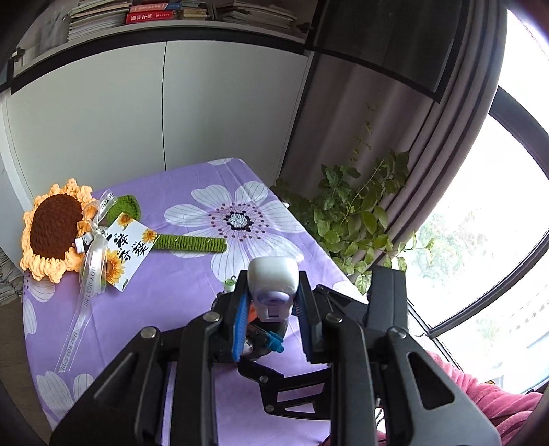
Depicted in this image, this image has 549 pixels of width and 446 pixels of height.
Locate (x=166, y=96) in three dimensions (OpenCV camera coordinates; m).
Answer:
(-0.313, -0.364, 0.462)

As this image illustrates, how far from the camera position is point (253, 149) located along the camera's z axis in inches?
32.39

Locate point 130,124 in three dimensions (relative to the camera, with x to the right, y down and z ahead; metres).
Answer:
(-0.418, -0.286, 0.449)

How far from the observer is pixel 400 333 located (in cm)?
6.2

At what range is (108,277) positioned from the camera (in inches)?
8.60

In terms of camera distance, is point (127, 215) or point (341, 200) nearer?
point (127, 215)

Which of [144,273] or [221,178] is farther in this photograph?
[221,178]

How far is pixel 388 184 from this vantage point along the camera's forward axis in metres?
0.596

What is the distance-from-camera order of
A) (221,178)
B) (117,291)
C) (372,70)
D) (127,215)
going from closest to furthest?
1. (117,291)
2. (127,215)
3. (221,178)
4. (372,70)

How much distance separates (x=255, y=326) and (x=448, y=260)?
1339 mm

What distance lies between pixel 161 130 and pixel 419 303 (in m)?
1.638

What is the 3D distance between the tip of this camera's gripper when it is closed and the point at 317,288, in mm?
106

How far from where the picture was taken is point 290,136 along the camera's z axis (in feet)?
3.094

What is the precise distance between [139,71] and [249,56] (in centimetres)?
34.1

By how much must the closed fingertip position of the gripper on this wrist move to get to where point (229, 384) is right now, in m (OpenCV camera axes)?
(-0.056, 0.159, 0.065)

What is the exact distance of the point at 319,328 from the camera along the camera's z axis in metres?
0.074

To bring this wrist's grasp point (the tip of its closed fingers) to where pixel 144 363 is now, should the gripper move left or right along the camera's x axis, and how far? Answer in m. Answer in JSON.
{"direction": "left", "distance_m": 0.042}

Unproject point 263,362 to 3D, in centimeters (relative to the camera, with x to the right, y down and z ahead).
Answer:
(-1.6, 17.5, 22.6)

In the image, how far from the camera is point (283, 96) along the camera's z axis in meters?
0.704

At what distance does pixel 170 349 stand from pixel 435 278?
1503 mm

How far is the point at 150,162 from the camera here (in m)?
0.582

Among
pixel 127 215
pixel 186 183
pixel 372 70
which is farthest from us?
pixel 372 70

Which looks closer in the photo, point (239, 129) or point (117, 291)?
point (117, 291)

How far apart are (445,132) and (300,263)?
0.577m

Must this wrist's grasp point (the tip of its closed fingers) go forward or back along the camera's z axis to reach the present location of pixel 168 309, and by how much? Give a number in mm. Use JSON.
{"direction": "forward", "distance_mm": 113}

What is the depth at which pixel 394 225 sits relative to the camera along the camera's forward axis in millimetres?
674

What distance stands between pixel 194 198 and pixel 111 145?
1.217 ft
